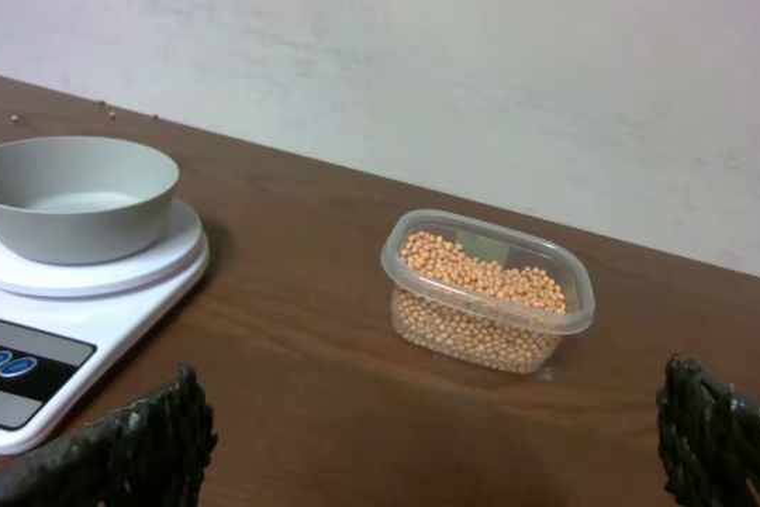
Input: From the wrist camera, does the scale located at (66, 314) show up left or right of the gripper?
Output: Left.
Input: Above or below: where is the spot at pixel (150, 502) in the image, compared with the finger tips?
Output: Below.
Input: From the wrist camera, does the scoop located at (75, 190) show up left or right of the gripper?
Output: Left.
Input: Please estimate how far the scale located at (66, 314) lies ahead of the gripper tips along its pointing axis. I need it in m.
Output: Approx. 0.160 m.
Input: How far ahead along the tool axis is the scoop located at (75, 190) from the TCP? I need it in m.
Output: Approx. 0.257 m.
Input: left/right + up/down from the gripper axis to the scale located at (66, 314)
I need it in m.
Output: Left by 0.219 m, down by 0.078 m.
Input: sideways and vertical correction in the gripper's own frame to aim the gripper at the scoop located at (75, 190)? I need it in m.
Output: Left by 0.268 m, down by 0.030 m.
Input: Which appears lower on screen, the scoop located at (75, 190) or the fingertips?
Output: The fingertips.
